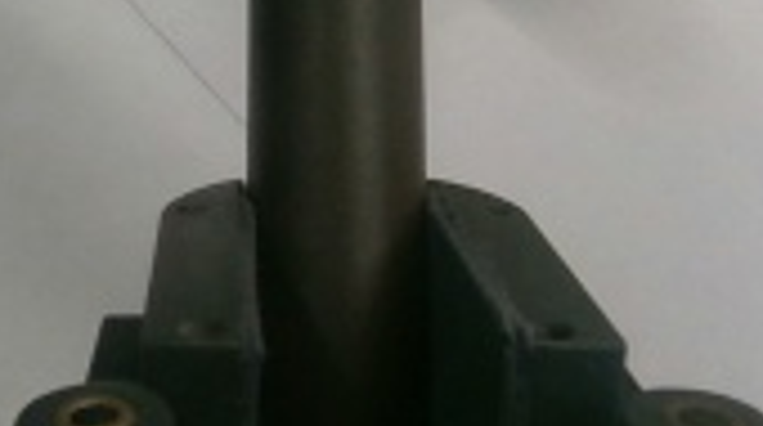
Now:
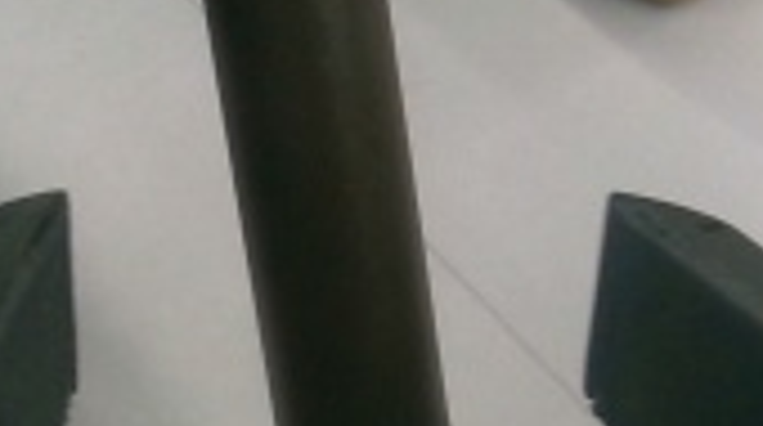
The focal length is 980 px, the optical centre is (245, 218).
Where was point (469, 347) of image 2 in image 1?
hidden
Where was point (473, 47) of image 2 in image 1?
out of view
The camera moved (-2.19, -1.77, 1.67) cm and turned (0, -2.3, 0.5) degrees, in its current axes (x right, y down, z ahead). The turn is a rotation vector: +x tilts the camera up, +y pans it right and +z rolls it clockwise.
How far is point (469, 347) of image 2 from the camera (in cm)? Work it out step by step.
Match in image 1: hidden, so can't triangulate
Depth ≈ 21.5 cm
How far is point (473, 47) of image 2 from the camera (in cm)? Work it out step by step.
Match in image 1: out of view, so can't triangulate
Depth ≈ 26.5 cm
